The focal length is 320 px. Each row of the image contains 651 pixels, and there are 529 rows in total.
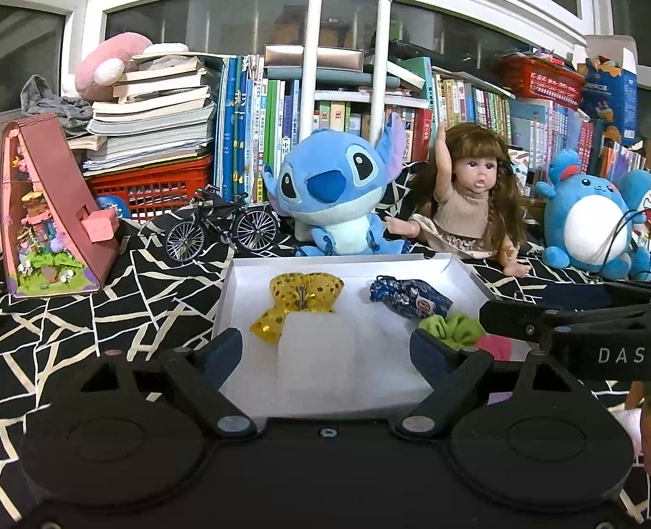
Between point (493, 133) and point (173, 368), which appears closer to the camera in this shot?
point (173, 368)

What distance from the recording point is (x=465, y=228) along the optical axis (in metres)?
0.473

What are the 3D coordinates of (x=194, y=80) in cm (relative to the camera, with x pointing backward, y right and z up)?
(-39.3, -20.2, 28.1)

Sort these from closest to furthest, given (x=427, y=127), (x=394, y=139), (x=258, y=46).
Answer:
(x=394, y=139)
(x=427, y=127)
(x=258, y=46)

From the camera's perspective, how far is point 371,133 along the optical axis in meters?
0.463

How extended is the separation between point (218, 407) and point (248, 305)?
11.45 inches

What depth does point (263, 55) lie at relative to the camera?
40.6cm

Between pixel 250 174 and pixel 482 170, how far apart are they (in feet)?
1.172

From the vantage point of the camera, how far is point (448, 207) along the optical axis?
1.555 feet

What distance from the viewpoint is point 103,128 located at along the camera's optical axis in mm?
355

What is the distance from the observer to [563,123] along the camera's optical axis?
20.92 inches

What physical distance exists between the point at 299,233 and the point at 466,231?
0.273 metres

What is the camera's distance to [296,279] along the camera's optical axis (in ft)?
1.146

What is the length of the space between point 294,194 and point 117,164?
10.91 inches

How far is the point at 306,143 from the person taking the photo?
0.384 metres

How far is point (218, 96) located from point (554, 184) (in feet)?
2.099

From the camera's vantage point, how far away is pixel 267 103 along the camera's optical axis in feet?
1.452

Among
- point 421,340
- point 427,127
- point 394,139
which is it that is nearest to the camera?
point 421,340

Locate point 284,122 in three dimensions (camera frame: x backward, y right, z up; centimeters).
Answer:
(-46.7, -6.5, 22.7)

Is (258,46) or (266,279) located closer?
(266,279)

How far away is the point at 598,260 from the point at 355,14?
0.778 metres

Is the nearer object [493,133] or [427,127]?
[493,133]

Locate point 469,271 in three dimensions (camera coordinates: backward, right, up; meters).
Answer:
(-0.386, 0.190, -0.010)
